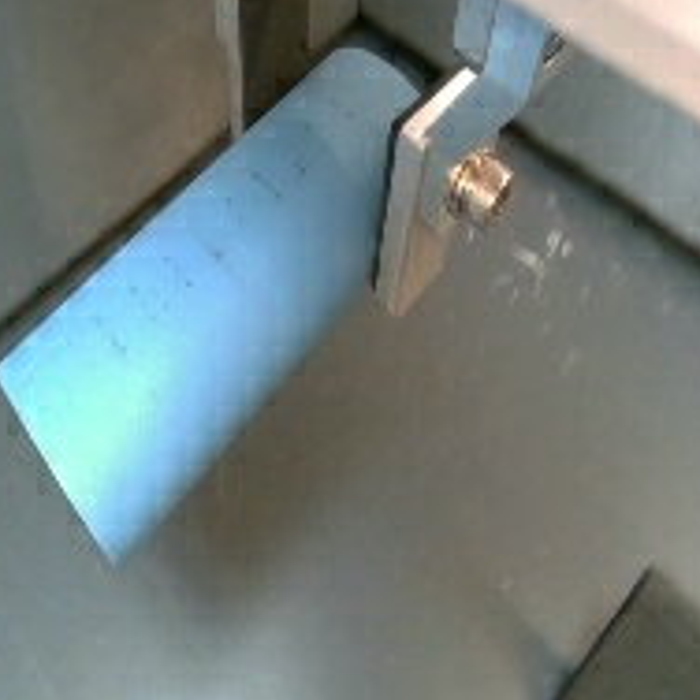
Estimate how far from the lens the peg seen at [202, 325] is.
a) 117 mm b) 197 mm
a
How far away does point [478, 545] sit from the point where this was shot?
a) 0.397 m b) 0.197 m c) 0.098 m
b
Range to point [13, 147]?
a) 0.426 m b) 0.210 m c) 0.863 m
b
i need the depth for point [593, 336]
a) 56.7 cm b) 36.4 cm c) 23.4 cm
c
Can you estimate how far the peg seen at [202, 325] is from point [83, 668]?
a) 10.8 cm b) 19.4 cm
a
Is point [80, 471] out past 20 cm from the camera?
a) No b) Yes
a
